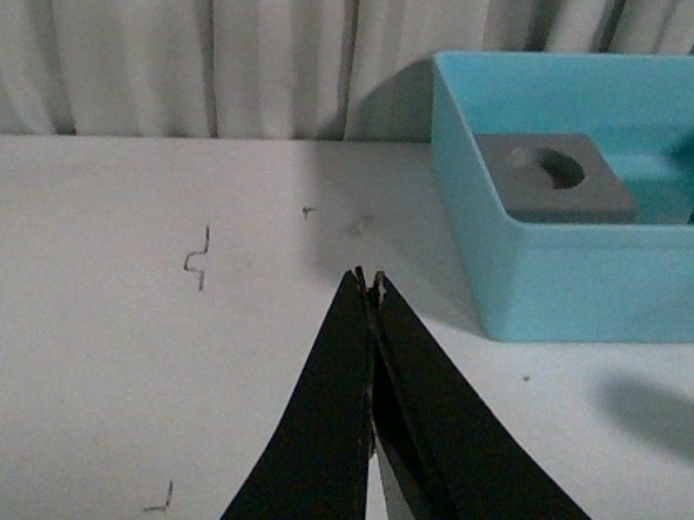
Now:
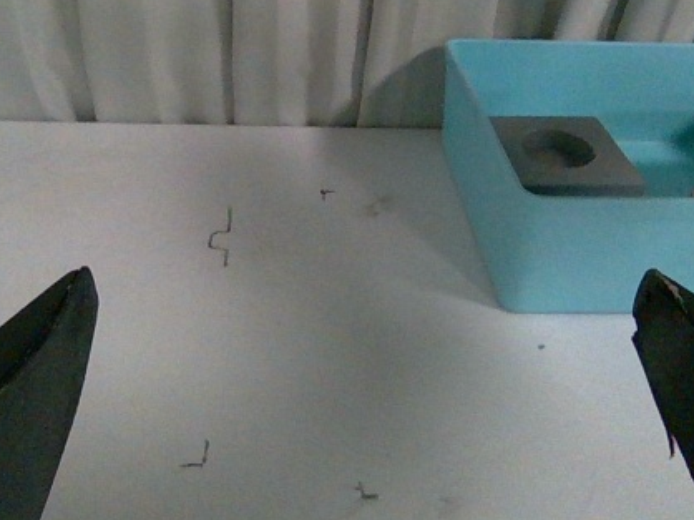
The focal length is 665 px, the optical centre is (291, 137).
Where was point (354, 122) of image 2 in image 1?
[340, 135]
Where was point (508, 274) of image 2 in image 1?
[493, 301]
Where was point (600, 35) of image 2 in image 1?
[594, 44]
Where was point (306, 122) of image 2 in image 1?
[291, 135]
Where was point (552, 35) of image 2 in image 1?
[543, 46]
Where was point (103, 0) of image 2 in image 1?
[79, 11]
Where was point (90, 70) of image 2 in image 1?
[68, 82]
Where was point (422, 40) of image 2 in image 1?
[409, 52]
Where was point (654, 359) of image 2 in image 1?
on the gripper
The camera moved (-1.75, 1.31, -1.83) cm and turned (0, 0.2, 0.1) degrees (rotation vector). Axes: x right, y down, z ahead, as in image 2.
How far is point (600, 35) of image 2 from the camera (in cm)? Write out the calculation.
Same point in image 1: (594, 44)
Lens distortion: small
Corrected for the turn = (594, 44) rotated by (0, -0.2, -0.1) degrees = (591, 44)
Disparity in x = 591 - 600 = -9 px, too small to triangulate
Depth ~ 60.3 cm
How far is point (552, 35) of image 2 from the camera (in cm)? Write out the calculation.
Same point in image 1: (543, 46)
Lens distortion: small
Corrected for the turn = (543, 46) rotated by (0, -0.2, -0.1) degrees = (540, 46)
Disparity in x = 540 - 552 = -12 px
Pixels from centre = 540 - 291 = 249 px
Depth = (focal length * move right - pixels from centre * move ahead) / disparity = (665 * (-1.75) - 249 * (-1.83)) / (-12) = (-1163.75 - (-455.67)) / (-12) = -708.08 / (-12) = 59.0 cm
